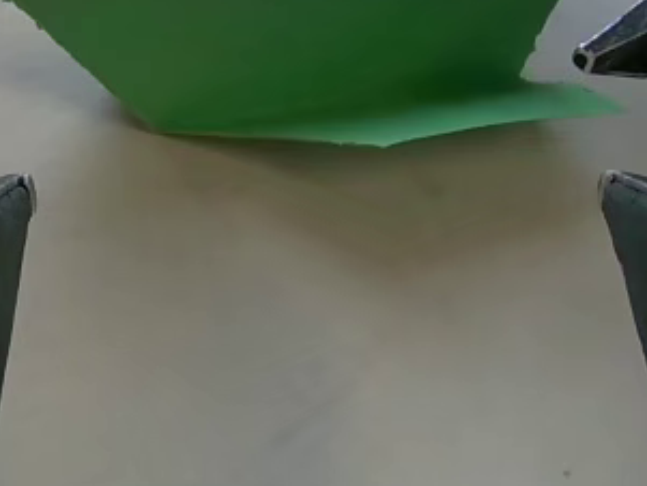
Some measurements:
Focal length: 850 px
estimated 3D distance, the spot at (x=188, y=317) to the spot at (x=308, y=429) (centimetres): 3
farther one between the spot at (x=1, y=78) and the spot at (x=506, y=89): spot at (x=506, y=89)
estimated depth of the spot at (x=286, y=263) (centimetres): 16
